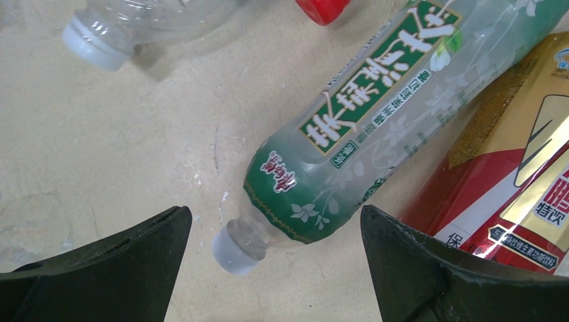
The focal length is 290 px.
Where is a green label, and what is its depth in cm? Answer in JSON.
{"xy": [346, 151], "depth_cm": 13.2}
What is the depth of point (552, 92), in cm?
13.2
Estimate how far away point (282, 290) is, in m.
0.217
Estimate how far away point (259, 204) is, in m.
0.145
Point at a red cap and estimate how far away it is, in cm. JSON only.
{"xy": [325, 15], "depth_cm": 14.5}
